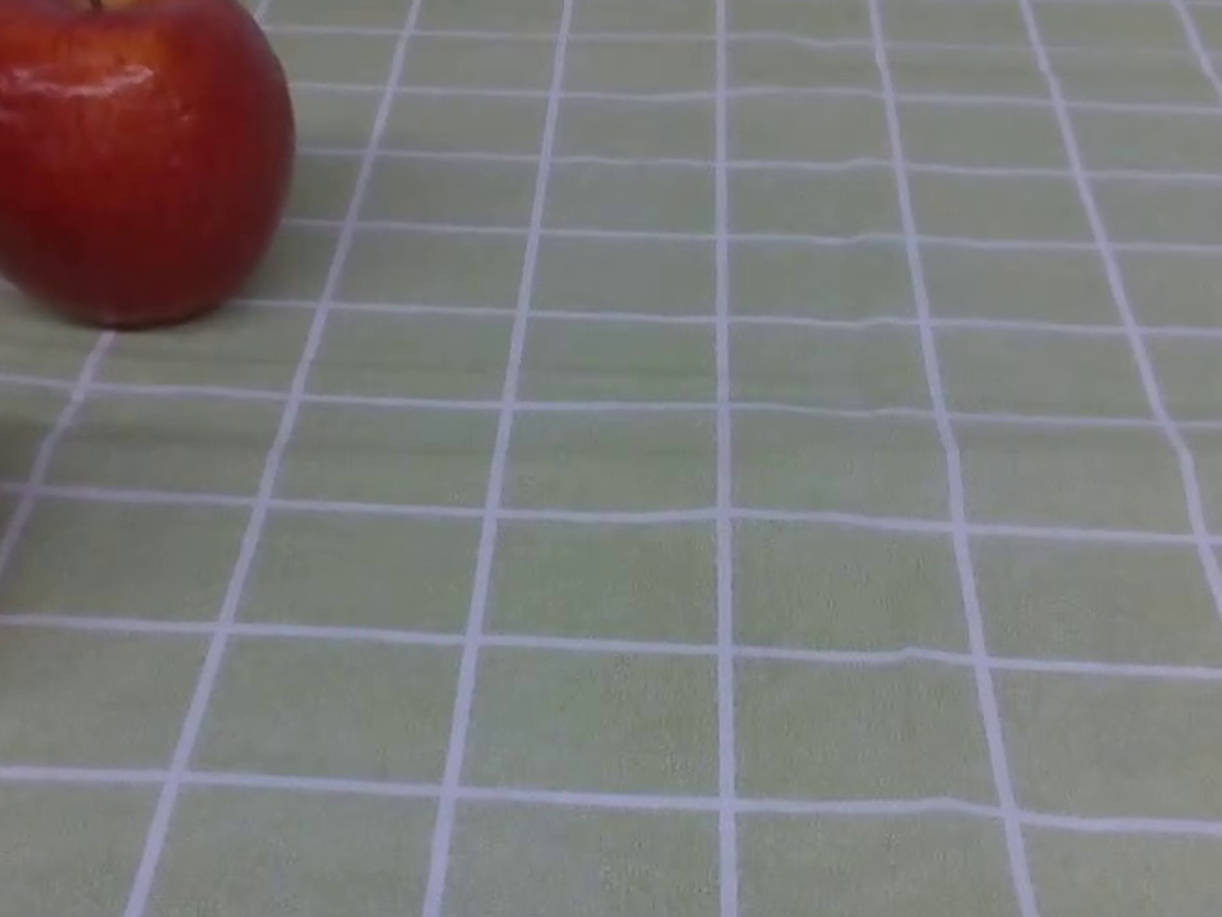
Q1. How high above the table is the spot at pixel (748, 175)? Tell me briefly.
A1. Its height is 0.000 m.

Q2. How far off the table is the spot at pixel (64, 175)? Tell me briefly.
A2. It's 0.048 m up.

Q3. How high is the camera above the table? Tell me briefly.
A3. The camera is at 0.215 m.

